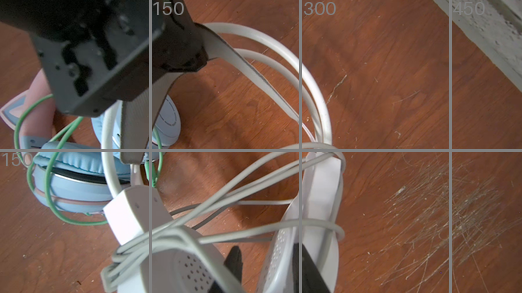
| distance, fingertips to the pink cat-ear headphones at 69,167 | 203 millimeters |
